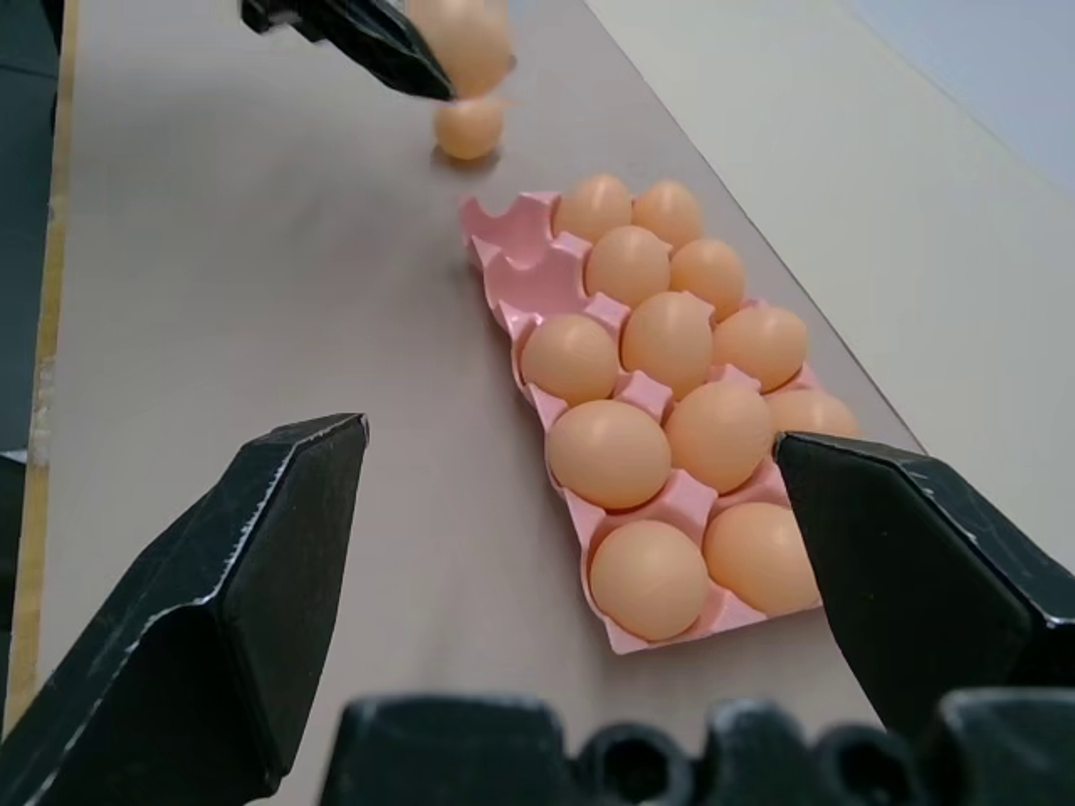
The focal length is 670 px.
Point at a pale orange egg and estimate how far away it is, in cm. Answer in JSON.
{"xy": [756, 553], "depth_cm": 22.3}
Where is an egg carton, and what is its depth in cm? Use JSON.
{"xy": [528, 269], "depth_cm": 31.1}
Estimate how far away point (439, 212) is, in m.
0.36
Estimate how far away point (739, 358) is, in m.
0.29
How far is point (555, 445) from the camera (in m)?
0.23
